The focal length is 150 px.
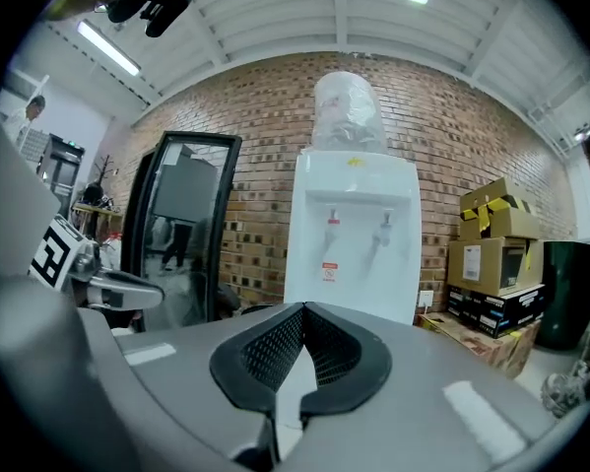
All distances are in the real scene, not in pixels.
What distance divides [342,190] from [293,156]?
0.621 m

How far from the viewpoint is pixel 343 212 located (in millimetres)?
323

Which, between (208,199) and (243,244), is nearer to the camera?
(208,199)

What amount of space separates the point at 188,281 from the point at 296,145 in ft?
2.891

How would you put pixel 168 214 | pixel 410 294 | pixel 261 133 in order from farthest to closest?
pixel 261 133 > pixel 168 214 > pixel 410 294

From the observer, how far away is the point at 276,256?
30.16 inches

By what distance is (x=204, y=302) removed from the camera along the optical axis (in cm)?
50.4

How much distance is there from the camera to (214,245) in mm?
509

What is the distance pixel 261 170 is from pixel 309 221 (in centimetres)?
65.5

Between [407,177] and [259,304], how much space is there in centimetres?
78.1

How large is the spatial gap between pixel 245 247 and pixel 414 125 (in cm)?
131.4

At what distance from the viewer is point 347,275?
319 millimetres

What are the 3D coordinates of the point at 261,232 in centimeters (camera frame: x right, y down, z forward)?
(-18.2, -2.1, 79.5)

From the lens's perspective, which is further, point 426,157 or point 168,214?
point 426,157

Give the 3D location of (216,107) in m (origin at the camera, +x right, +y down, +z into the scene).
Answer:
(-0.740, -1.160, 1.013)

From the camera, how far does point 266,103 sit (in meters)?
0.882

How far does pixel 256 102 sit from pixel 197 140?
741 mm

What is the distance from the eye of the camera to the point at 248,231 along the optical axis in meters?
0.814

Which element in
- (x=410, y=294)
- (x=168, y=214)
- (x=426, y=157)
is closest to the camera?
(x=410, y=294)

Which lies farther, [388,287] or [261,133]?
[261,133]

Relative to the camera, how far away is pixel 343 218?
325 mm

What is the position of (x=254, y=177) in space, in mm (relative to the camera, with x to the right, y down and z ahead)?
(-243, -344, 835)

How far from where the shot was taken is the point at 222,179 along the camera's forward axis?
1.753ft
